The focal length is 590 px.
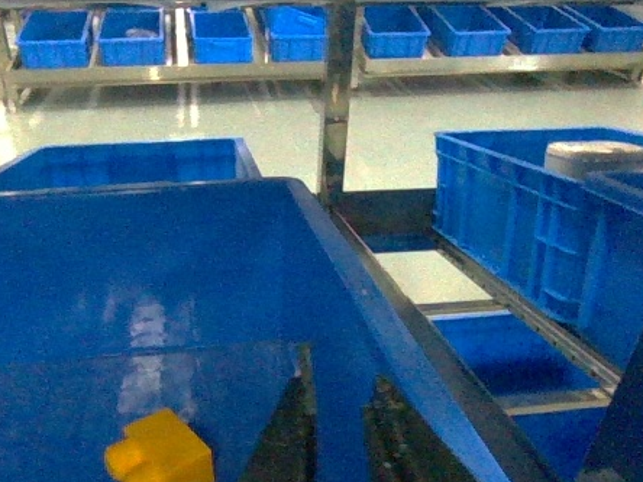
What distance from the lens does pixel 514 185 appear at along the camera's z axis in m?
0.733

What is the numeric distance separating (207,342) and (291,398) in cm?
48.7

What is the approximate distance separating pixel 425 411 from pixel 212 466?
0.218m

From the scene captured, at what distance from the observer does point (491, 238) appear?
0.807 m

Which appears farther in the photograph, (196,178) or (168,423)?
(196,178)

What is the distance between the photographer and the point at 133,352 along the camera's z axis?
545mm

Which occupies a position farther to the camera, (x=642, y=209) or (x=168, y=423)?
(x=642, y=209)

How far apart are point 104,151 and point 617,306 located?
0.724 meters

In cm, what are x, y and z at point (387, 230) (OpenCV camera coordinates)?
(11.1, -1.7, 101.0)

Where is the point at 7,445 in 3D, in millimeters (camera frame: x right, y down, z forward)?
(-245, 160, 433)

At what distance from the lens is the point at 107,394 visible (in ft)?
1.606

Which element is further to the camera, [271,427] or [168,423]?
[168,423]

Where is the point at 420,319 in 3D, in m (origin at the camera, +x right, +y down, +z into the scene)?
(0.099, 0.079, 0.588)

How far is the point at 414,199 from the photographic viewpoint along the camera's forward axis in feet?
3.288

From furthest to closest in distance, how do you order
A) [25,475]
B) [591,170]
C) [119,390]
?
[591,170], [119,390], [25,475]

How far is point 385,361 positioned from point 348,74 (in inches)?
27.06

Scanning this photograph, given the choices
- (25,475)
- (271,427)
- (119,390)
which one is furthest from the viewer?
(119,390)

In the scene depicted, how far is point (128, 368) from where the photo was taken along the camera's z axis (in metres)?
0.524

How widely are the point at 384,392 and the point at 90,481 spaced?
15.02 inches

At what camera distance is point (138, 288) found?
1.739 ft

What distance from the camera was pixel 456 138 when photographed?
97.3cm

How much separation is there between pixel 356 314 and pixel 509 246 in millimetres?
497

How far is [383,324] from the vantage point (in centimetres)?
28.4
